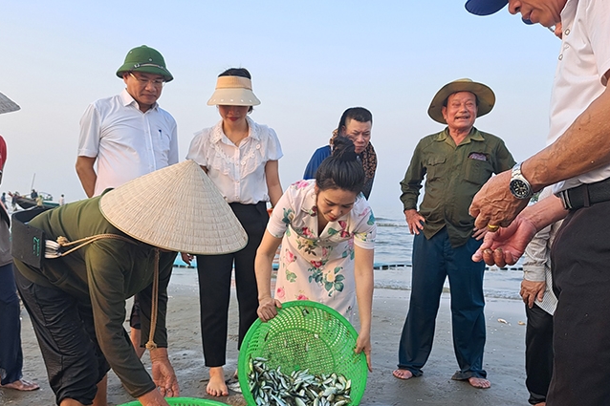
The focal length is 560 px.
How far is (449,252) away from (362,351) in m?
1.77

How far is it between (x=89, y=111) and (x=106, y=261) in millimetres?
2488

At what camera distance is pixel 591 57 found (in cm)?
200

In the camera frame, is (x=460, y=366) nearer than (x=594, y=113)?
No

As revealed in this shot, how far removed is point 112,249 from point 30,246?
570 mm

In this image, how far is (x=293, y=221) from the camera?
4.17 meters

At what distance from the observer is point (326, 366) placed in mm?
4019

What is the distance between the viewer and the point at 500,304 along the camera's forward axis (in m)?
9.83

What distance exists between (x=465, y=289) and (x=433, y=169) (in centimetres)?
117

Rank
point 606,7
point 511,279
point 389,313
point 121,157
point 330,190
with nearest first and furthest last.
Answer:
point 606,7
point 330,190
point 121,157
point 389,313
point 511,279

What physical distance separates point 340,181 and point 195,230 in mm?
1293

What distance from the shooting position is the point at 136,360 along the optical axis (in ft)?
8.76

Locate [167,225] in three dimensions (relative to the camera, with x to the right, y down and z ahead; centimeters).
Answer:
(-66, 11, 266)

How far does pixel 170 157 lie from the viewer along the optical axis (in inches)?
207

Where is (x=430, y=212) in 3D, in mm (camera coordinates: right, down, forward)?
(1170, 91, 5259)

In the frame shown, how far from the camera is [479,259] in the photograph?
278 centimetres

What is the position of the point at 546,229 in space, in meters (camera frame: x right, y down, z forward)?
(1.70, 0.19, 4.01)

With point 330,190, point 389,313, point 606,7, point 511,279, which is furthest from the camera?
point 511,279

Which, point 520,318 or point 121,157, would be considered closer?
point 121,157

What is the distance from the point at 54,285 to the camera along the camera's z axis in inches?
119

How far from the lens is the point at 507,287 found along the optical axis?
12.2 meters

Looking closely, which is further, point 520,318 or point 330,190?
point 520,318

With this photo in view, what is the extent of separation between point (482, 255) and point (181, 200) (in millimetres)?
1488
